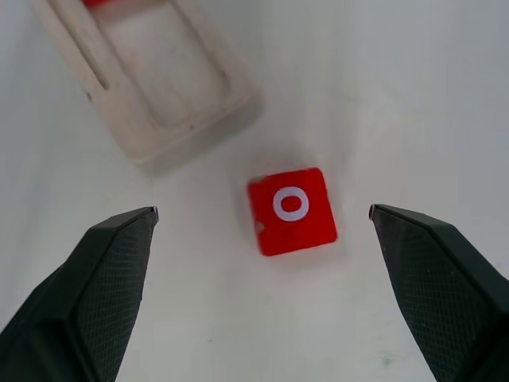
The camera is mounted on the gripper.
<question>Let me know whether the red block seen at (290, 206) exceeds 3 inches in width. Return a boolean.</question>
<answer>false</answer>
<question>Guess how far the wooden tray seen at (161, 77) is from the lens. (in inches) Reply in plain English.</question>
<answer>Looks like 5.9 inches.</answer>
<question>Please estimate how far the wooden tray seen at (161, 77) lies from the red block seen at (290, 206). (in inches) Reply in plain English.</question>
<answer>I get 3.5 inches.</answer>
